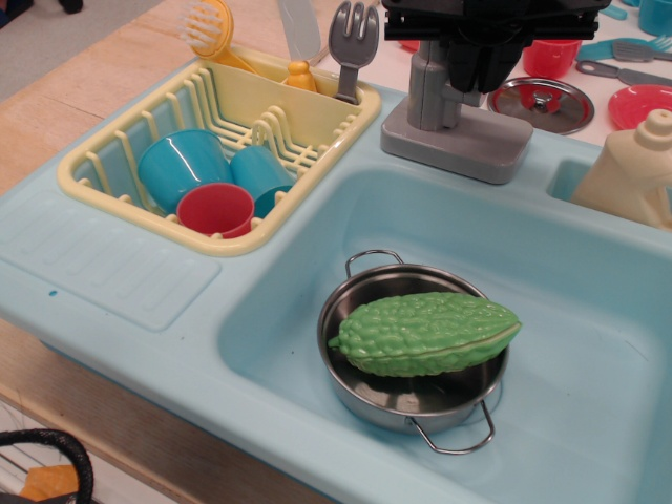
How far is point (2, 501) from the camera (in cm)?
25.9
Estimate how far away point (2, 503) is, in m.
0.259
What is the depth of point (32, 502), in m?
0.259
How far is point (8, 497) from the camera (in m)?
0.261
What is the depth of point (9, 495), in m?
0.261
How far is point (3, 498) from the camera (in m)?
0.260
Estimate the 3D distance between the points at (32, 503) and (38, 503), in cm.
0.3
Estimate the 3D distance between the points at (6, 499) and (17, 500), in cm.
0.4
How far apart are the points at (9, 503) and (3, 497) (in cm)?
0.4
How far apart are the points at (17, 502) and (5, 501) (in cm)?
0.5
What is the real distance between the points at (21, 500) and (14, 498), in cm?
0.3
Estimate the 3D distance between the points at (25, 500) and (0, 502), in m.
0.010
